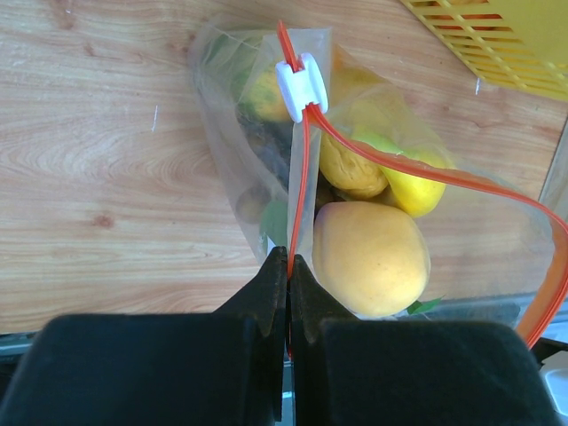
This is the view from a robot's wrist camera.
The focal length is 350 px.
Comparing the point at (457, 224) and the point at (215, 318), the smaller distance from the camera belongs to the point at (215, 318).
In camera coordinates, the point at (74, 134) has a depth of 27.9 centimeters.
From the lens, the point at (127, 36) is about 26.6 centimeters away.
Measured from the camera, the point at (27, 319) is 32.2 centimeters away.
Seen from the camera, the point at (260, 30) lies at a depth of 29.0 centimeters.
